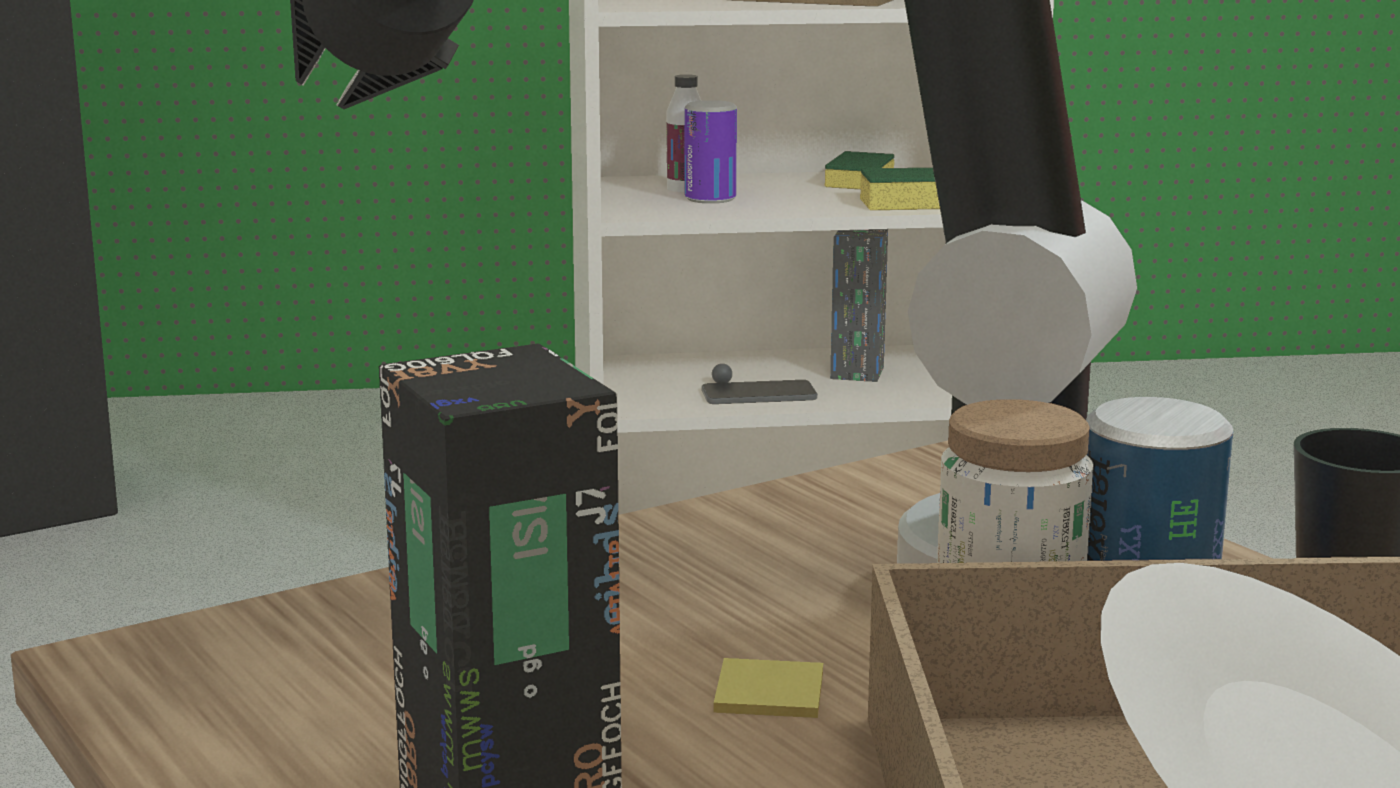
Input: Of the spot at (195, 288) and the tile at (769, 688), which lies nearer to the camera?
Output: tile at (769, 688)
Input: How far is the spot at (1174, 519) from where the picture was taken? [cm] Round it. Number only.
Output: 87
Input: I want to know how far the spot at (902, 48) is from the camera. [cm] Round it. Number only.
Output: 263
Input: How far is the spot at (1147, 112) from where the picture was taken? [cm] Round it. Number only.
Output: 349
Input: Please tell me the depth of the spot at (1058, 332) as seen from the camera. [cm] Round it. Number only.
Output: 92
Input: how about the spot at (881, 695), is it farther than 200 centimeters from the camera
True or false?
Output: False
